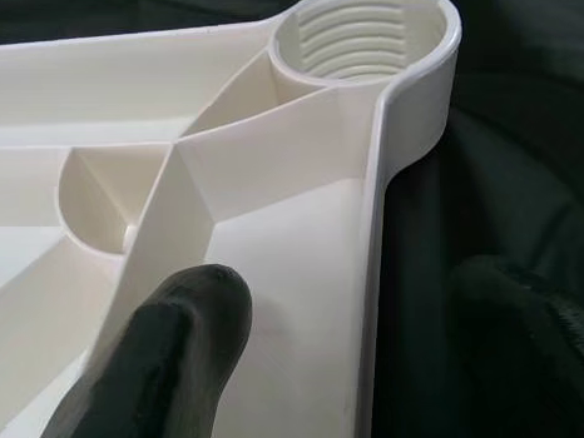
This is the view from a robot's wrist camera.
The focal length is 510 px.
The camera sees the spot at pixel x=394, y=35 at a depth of 159 mm.
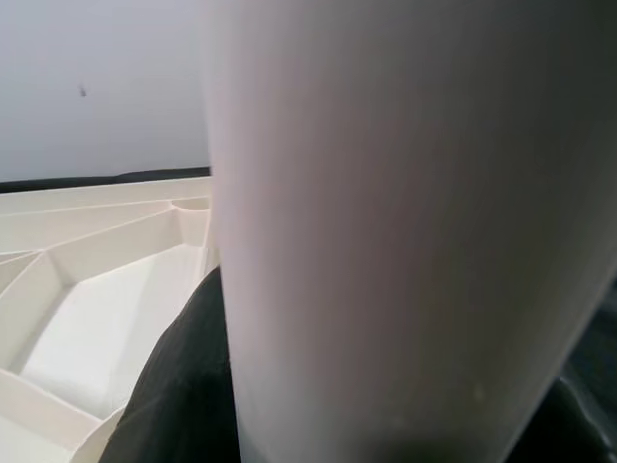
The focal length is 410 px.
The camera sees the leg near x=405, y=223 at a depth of 48 mm.
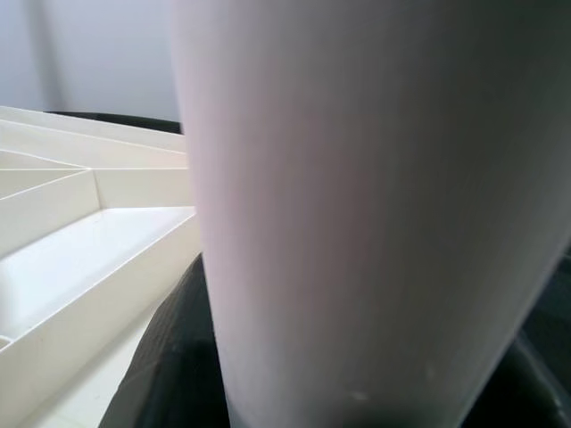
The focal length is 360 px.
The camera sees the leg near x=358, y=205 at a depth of 45 mm.
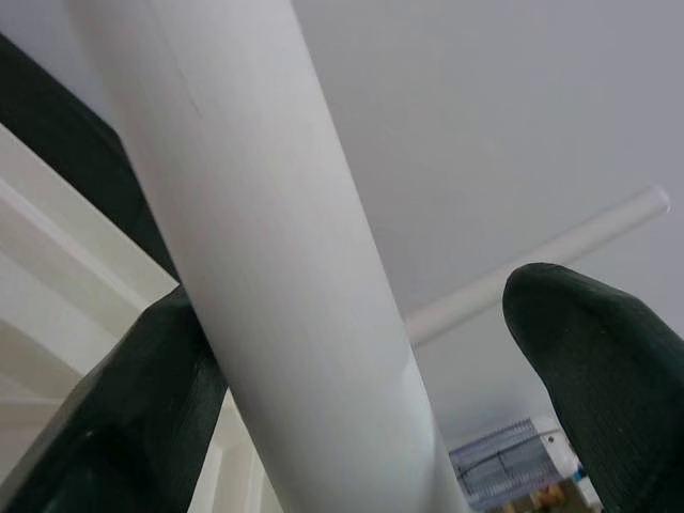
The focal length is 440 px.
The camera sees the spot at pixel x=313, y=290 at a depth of 66 mm.
